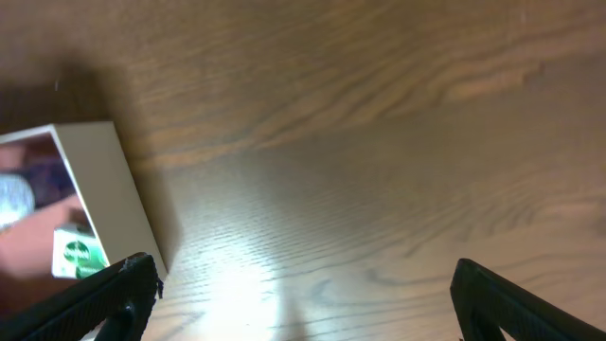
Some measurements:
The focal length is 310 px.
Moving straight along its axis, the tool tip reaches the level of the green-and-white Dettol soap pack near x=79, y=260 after 18.2 centimeters.
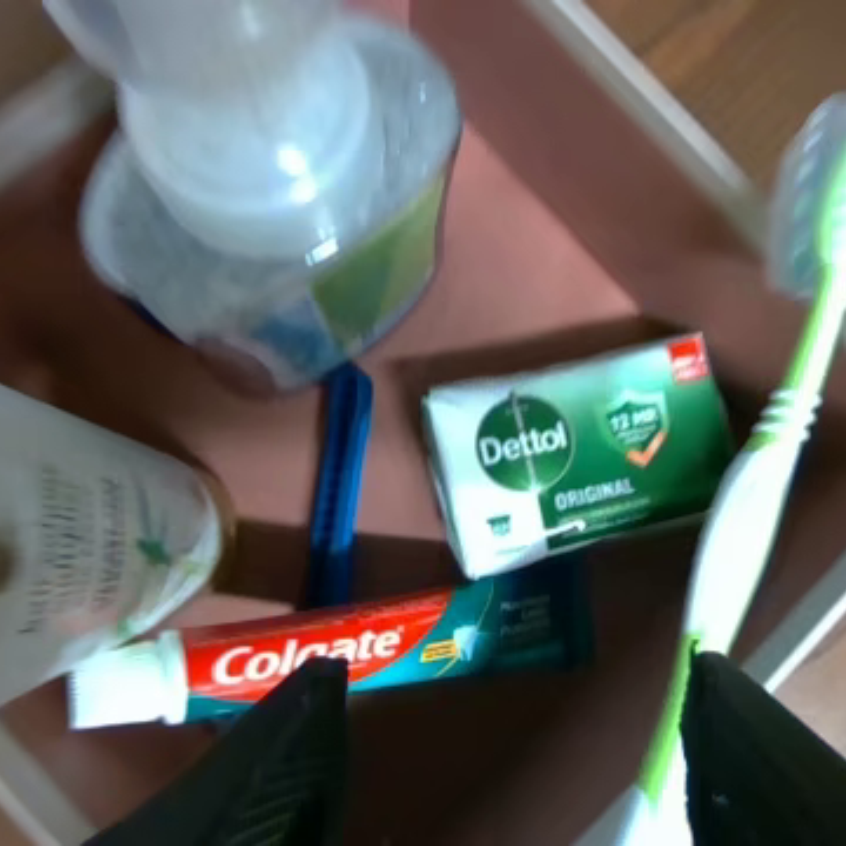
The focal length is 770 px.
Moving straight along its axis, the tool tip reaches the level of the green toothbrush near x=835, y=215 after 7.9 centimeters.
